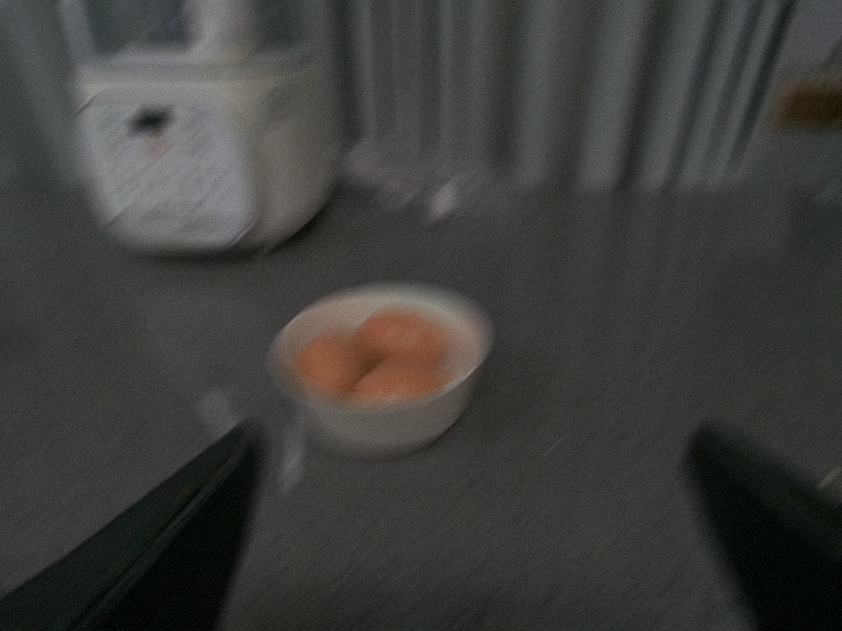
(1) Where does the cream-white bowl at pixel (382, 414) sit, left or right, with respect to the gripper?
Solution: Left.
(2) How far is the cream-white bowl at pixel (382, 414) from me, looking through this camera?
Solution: 25.5 centimeters.
